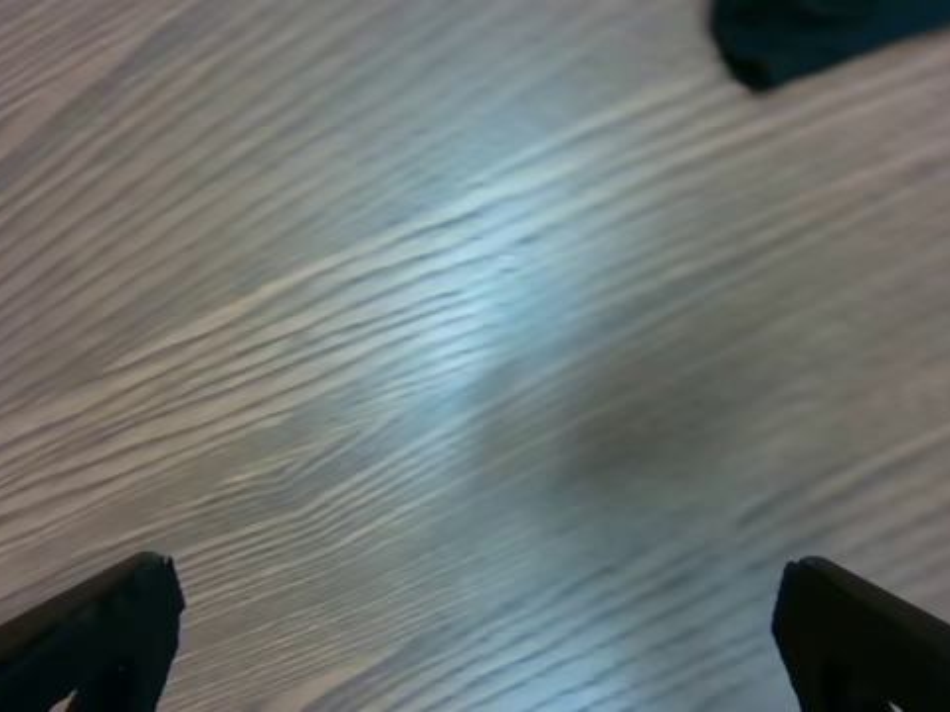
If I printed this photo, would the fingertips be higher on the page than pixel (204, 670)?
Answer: yep
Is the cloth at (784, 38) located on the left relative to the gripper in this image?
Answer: nope
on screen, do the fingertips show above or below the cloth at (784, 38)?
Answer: below
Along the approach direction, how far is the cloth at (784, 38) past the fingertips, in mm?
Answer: 194 millimetres
